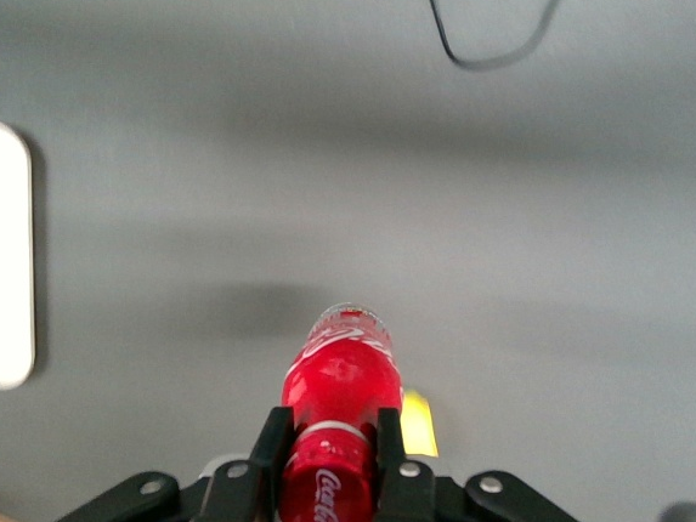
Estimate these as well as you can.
estimated depth of the bottle located at (338, 389): 15.6 cm
the point at (462, 61) z distance from camera: 42.2 cm
the point at (491, 166) camera depth: 44.0 cm
distance camera to the point at (175, 145): 44.5 cm
lens-to-point at (118, 427) distance: 50.6 cm
depth to the point at (81, 78): 43.6 cm
the bottle located at (338, 389) to the point at (491, 166) dist: 34.1 cm
camera depth of the point at (600, 454): 49.6 cm
